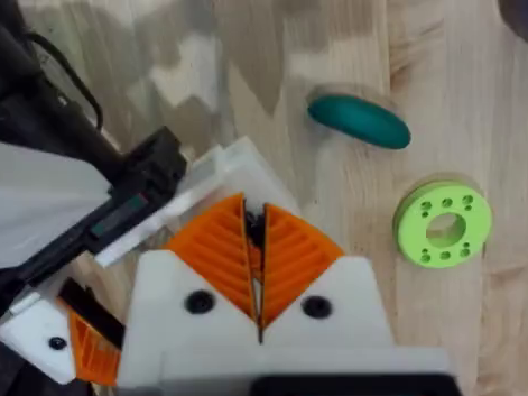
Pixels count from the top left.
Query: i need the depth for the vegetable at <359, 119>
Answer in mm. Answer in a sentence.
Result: The estimated depth of the vegetable at <359, 119> from the camera is 332 mm.
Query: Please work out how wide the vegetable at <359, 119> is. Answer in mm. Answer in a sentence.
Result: A gripper closing on the vegetable at <359, 119> needs an opening of about 32 mm.
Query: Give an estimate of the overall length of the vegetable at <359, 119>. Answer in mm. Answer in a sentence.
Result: The longest measurement of the vegetable at <359, 119> is around 90 mm.
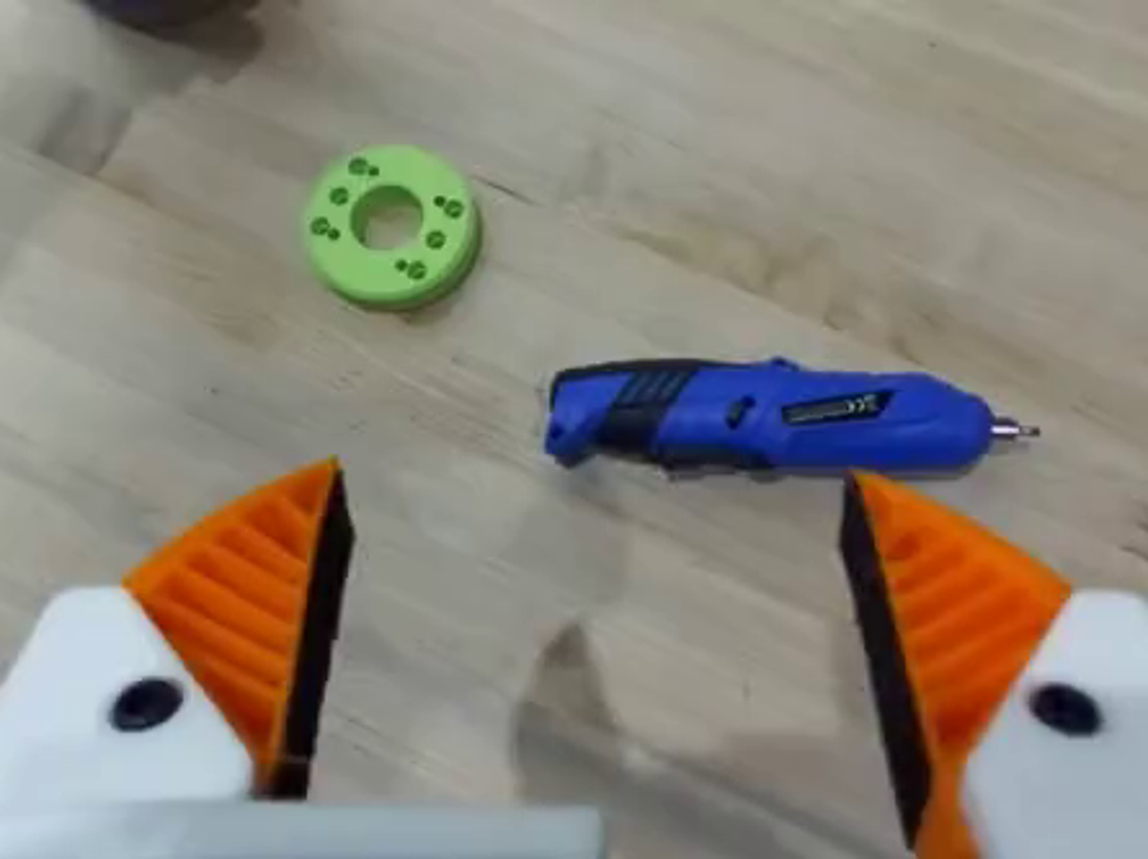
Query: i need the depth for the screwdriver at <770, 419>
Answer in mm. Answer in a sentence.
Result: The estimated depth of the screwdriver at <770, 419> from the camera is 422 mm.
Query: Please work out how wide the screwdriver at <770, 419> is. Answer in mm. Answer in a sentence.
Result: A gripper closing on the screwdriver at <770, 419> needs an opening of about 52 mm.
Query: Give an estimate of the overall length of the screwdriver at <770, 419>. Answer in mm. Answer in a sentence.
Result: The longest measurement of the screwdriver at <770, 419> is around 221 mm.
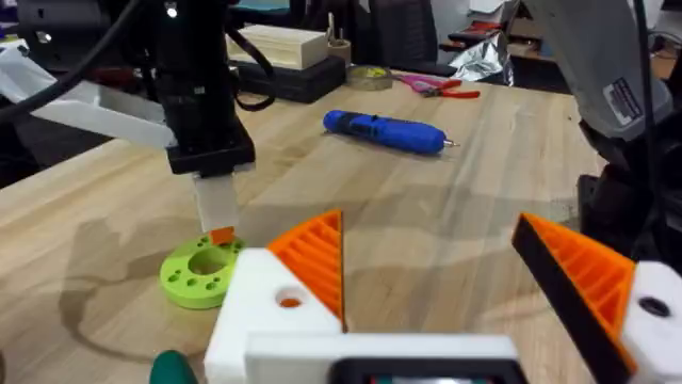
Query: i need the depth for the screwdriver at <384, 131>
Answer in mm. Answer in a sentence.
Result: The estimated depth of the screwdriver at <384, 131> from the camera is 609 mm.
